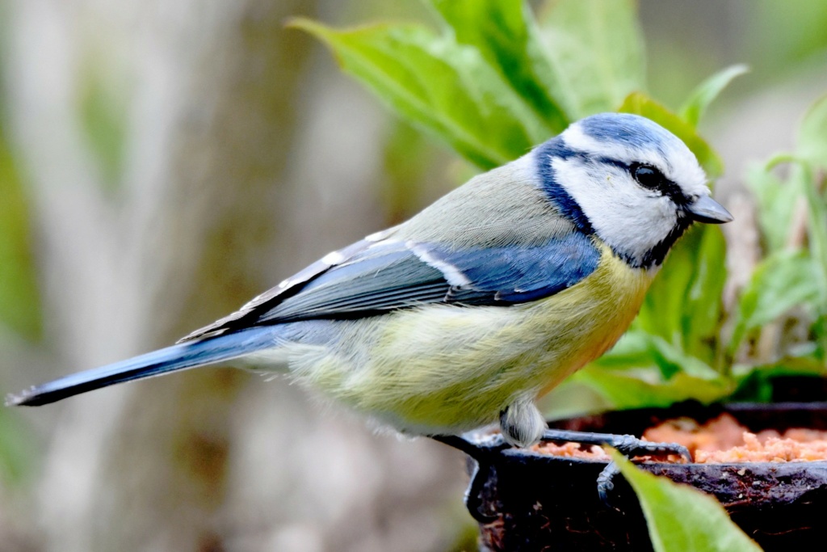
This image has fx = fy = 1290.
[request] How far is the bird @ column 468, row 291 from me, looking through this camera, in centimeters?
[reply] ~19.9cm.
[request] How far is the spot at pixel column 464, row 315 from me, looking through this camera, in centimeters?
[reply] ~19.6cm.
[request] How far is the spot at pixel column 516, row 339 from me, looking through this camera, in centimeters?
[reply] ~19.1cm.
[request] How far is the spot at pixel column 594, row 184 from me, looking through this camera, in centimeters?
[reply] ~20.6cm.
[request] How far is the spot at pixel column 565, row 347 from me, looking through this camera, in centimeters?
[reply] ~19.1cm.
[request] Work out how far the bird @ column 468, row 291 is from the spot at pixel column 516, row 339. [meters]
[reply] ~0.013m.
